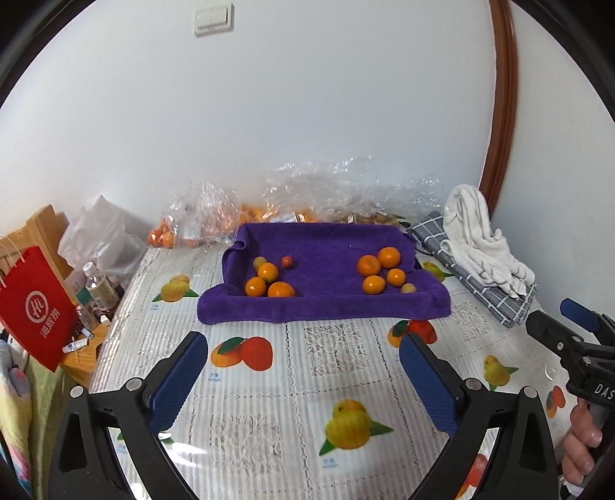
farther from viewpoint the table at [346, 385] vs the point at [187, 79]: The point at [187, 79].
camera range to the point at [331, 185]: 0.512 m.
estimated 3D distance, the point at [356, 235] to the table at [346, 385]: 0.314 m.
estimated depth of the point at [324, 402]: 0.241 m.
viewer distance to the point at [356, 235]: 0.486 m.
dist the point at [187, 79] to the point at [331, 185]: 0.433 m.
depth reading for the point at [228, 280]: 0.342 m.
